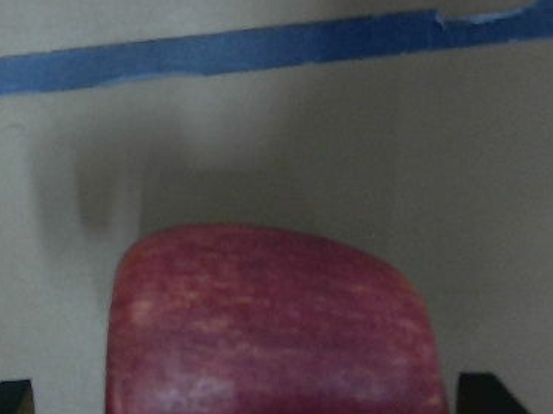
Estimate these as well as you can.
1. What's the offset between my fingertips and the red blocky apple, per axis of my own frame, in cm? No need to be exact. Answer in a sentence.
The three-part move needed to put the fingertips on the red blocky apple is 0 centimetres to the right, 2 centimetres up and 3 centimetres back.
